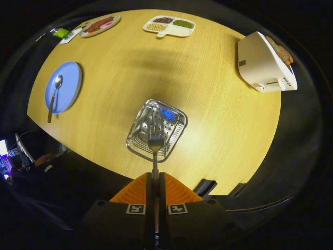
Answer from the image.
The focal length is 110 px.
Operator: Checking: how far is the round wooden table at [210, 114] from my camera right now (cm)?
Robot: 27.1 cm
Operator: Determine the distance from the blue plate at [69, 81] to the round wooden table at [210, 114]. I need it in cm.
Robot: 45.9 cm
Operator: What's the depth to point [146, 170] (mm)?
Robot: 296 mm
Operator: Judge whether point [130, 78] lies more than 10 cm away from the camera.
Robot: yes
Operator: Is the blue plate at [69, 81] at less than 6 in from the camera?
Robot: no
